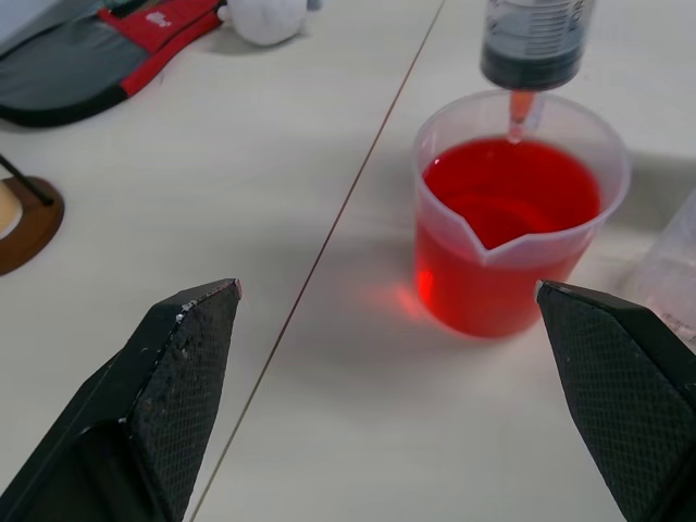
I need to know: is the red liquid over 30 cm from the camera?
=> No
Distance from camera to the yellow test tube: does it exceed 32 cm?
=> I can't see the yellow test tube here.
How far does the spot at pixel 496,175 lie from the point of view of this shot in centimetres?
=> 22.8 cm
